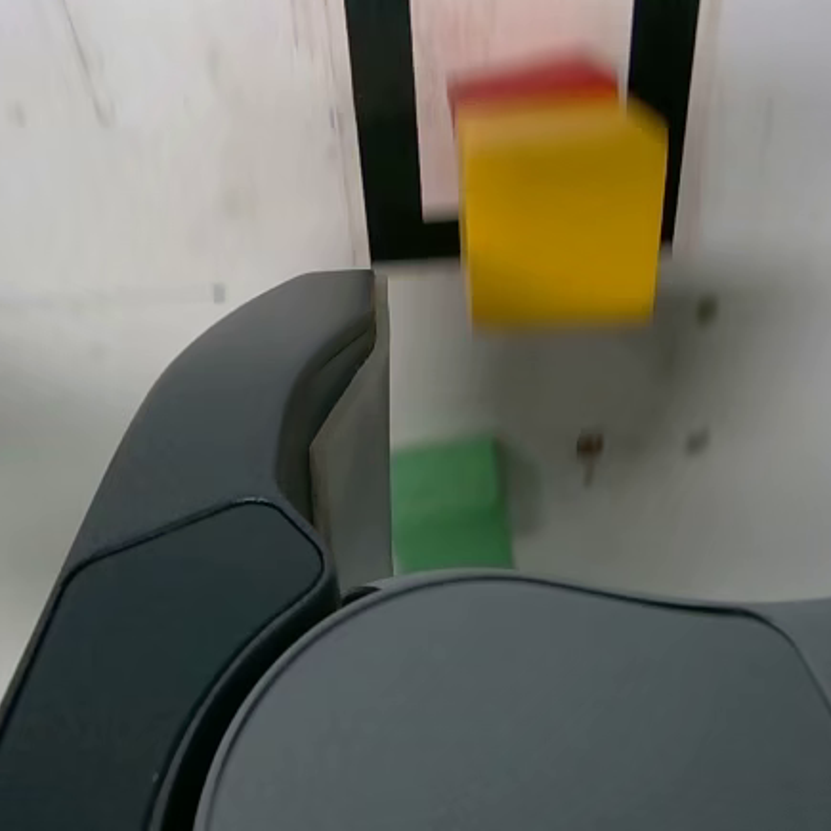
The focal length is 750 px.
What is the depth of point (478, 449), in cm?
27.6
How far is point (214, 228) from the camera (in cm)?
23.9
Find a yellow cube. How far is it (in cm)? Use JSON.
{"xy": [560, 176], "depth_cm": 14.9}
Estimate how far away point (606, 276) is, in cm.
15.8
